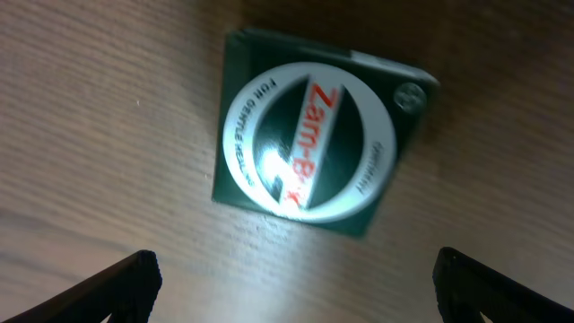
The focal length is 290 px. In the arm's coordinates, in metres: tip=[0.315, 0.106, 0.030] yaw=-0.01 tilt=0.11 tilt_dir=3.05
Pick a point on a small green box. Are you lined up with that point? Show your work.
Small green box: at (324, 103)
Where the gripper would land: (292, 229)
Gap right in the image ≈ 0.009 m
Gap up in the image ≈ 0.050 m
Image right, in the arm's axes = (cos(yaw), sin(yaw)) = (cos(-0.01), sin(-0.01)) = (1.000, -0.010)
Image up, in the arm's axes = (-sin(yaw), cos(yaw)) = (0.010, 1.000)
Move = gap right × image right + gap up × image up = 0.009 × (1.000, -0.010) + 0.050 × (0.010, 1.000) = (0.009, 0.050) m
Target = tip + move = (0.315, 0.106) + (0.009, 0.050) = (0.324, 0.156) m
Length of the move = √(0.009² + 0.050²) = 0.051 m
Lined up (within 0.02 m)? 0.051 ≥ 0.02, so no
